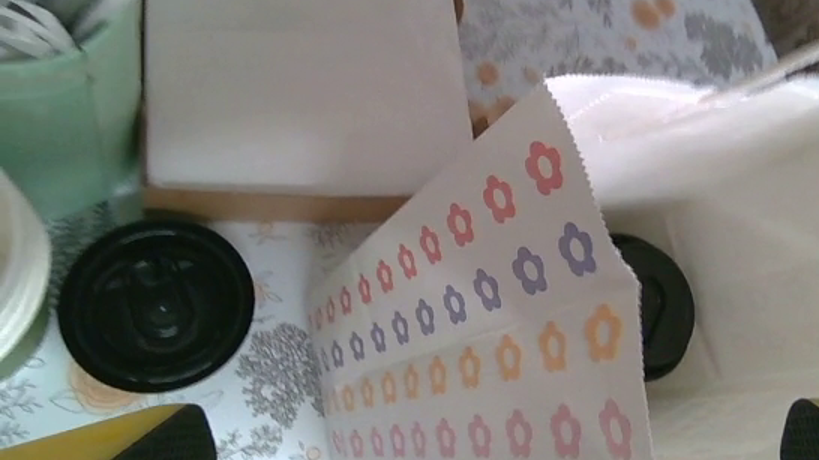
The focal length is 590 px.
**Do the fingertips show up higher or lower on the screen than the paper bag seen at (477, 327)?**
The fingertips are lower in the image.

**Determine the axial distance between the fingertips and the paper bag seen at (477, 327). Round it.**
7 centimeters from the fingertips.

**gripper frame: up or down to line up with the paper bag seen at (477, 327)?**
Go down.

